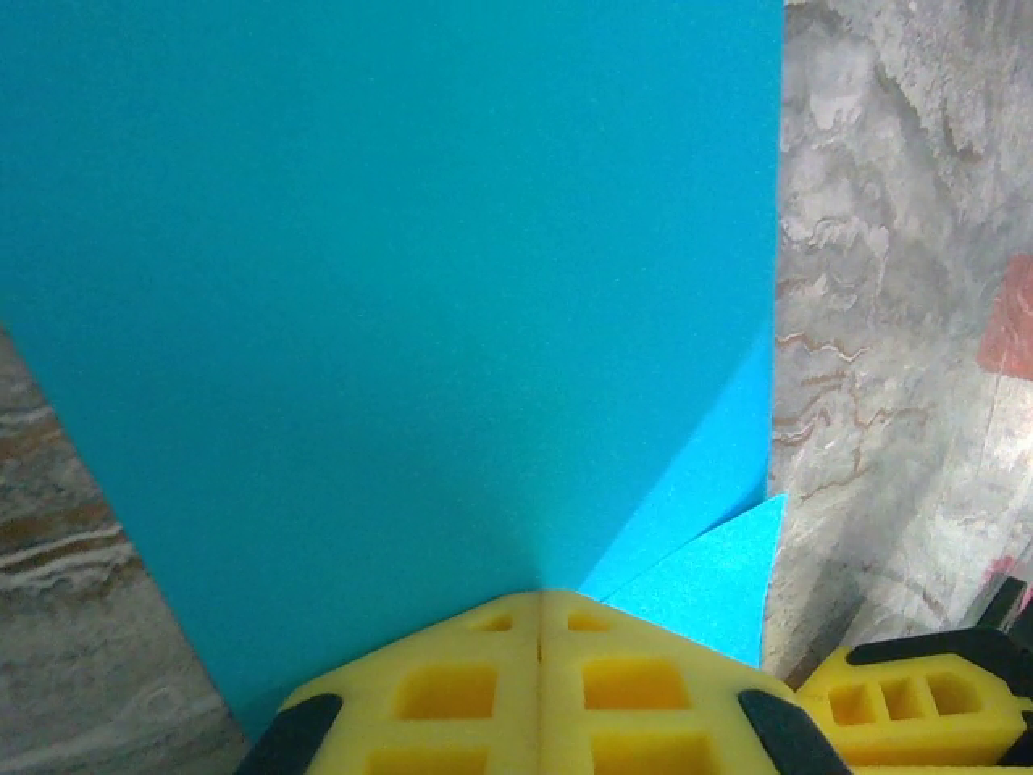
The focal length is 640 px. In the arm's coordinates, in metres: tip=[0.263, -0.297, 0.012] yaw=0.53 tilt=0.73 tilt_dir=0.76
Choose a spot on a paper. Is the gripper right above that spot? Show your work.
Paper: pixel (388, 291)
Spot straight below the gripper: (530, 624)
Error right in the image ~ -0.021 m
Error up in the image ~ 0.052 m
Image right, in the arm's axes = (cos(yaw), sin(yaw)) = (cos(0.53), sin(0.53)) = (0.863, 0.506)
Image up, in the arm's axes = (-sin(yaw), cos(yaw)) = (-0.506, 0.863)
Move = error right * image right + error up * image up = -0.021 * (0.863, 0.506) + 0.052 * (-0.506, 0.863) = (-0.044, 0.034) m
New position = tip + move = (0.263, -0.297) + (-0.044, 0.034) = (0.219, -0.263) m
Length of the move = sqrt((-0.044)**2 + 0.034**2) = 0.056 m
Lined up (within 0.02 m)? 0.056 >= 0.02, so no
